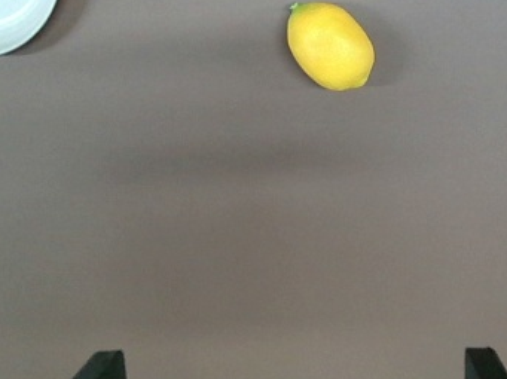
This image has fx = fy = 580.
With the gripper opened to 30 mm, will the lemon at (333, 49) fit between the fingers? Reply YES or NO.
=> NO.
